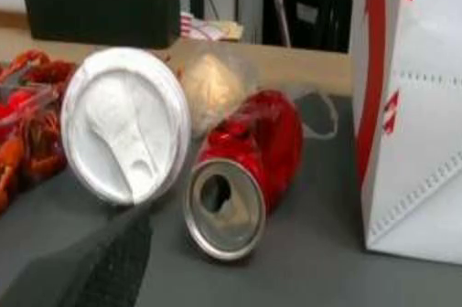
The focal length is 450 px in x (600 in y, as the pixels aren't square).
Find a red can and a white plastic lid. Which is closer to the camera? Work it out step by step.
Red can: at (247, 163), depth ≈ 27.7 cm
White plastic lid: at (125, 108), depth ≈ 31.0 cm
Comparison: 27.7 < 31.0
Closer to the camera: red can
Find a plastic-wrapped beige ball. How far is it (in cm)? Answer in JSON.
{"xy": [213, 87], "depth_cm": 45.2}
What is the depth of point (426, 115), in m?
0.28
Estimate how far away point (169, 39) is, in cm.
77.3
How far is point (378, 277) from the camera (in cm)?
29.4
